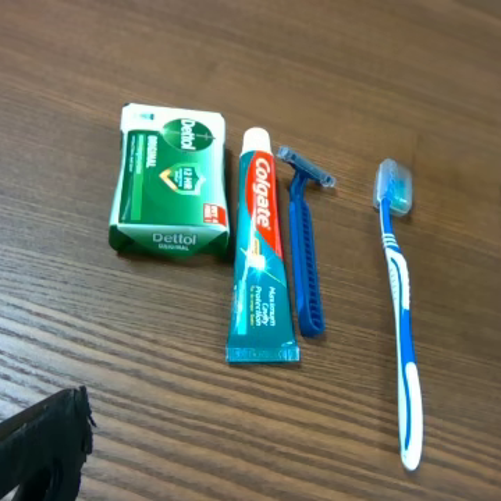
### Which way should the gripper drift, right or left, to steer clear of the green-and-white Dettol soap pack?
right

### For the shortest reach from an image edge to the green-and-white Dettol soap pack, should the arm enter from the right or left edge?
left

